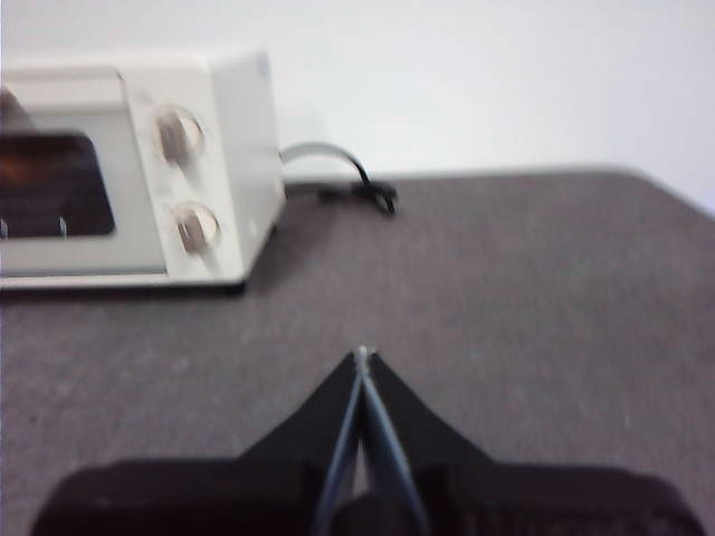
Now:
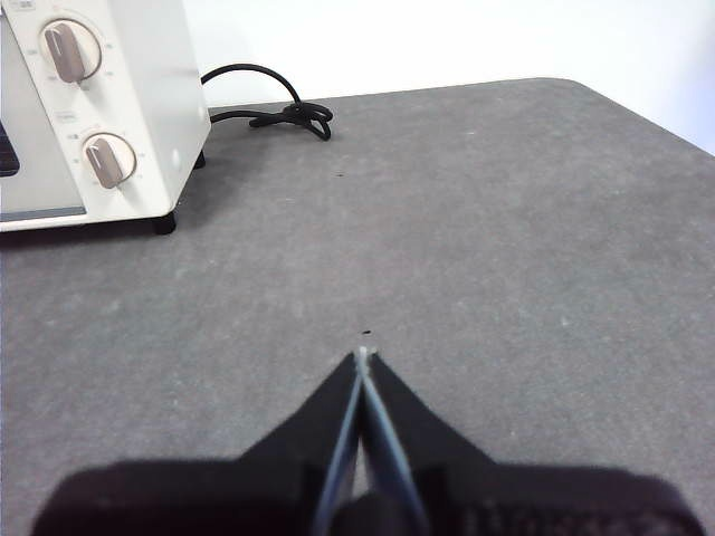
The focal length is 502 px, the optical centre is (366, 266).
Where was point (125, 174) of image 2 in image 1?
[207, 241]
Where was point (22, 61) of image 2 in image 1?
[134, 143]
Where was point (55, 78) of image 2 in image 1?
[159, 157]
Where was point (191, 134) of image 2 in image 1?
[268, 207]
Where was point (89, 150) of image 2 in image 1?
[179, 218]
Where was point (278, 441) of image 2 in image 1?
on the gripper
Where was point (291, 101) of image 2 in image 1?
[359, 179]
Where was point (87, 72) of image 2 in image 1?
[187, 151]
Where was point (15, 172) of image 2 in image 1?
[110, 234]
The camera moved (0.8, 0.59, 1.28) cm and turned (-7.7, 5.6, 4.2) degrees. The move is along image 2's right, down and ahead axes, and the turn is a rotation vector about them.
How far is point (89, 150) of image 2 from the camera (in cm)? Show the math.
In image 1: (179, 218)
Lens distortion: small
With the camera's turn undone = (179, 218) rotated by (7.7, -5.6, -4.2) degrees = (110, 162)
Disparity in x = 110 - 89 = 21 px
Pixels from centre = 110 - 366 = -256 px
Depth = (focal length × move right - pixels from centre × move ahead) / disparity = (502 × 0.8 - (-256) × 1.28) / 21 = (401.6 - (-327.68)) / 21 = 729.28 / 21 = 34.7 cm
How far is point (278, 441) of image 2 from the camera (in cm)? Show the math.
In image 1: it moves with the camera, so can't triangulate
Depth ≈ 8.4 cm
